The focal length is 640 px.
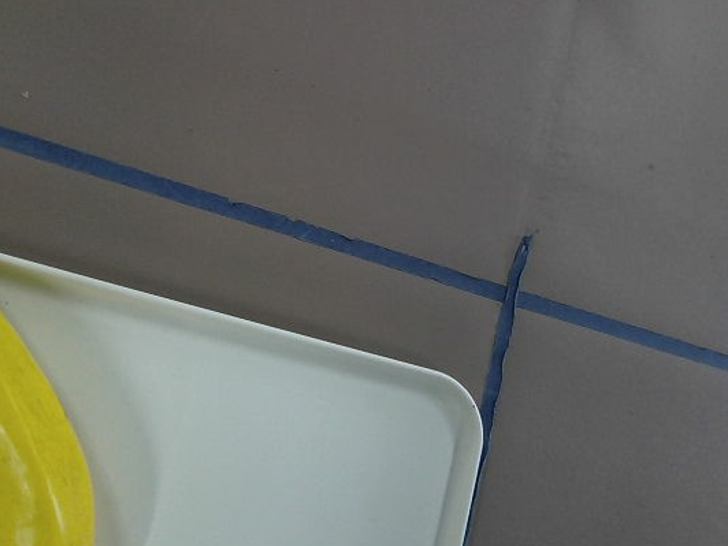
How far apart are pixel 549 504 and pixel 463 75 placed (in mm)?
255

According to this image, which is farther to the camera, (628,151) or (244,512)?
(628,151)

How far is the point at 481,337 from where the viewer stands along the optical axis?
36.1 centimetres

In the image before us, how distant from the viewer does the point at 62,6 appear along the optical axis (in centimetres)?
33.0

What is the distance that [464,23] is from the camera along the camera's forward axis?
1.266ft

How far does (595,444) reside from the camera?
37.0 cm

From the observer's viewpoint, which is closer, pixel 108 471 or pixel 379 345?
pixel 108 471

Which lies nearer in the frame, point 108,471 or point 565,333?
point 108,471

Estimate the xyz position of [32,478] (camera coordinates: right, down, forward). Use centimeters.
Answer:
(-13.4, 8.3, 26.5)

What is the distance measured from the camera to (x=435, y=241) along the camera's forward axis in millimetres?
362

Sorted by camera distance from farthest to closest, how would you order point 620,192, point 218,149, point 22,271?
point 620,192, point 218,149, point 22,271

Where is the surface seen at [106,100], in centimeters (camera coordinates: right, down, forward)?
(-13.1, -8.8, 32.9)

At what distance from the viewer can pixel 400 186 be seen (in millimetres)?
361

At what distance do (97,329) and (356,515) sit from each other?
0.158 m

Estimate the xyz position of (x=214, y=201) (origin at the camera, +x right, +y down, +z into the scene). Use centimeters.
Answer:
(-7.8, -3.7, 33.5)

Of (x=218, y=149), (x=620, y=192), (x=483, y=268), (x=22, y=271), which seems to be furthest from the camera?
(x=620, y=192)

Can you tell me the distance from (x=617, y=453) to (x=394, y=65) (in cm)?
26.4

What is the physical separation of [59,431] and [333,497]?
133 millimetres

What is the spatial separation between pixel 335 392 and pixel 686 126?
0.294 m

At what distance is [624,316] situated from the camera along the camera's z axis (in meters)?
0.386

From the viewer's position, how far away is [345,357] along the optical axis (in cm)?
33.6

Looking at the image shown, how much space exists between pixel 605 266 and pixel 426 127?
0.140 metres

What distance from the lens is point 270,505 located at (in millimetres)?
320
